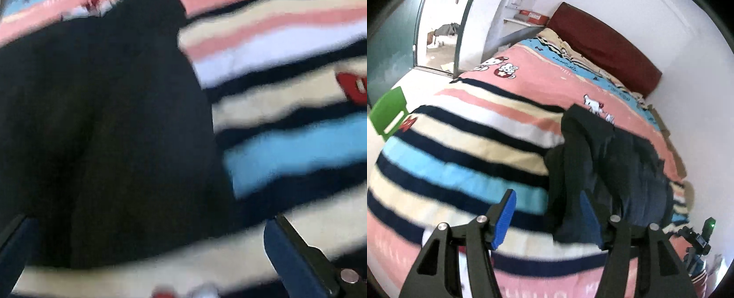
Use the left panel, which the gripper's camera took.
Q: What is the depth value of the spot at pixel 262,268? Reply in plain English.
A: Approximately 18.0 centimetres.
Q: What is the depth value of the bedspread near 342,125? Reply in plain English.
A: Approximately 22.2 centimetres.
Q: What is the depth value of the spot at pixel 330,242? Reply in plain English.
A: Approximately 16.8 centimetres.
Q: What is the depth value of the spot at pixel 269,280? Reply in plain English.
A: Approximately 17.3 centimetres.
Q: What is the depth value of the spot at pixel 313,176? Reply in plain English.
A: Approximately 19.6 centimetres.
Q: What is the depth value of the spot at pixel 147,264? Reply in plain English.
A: Approximately 21.6 centimetres.
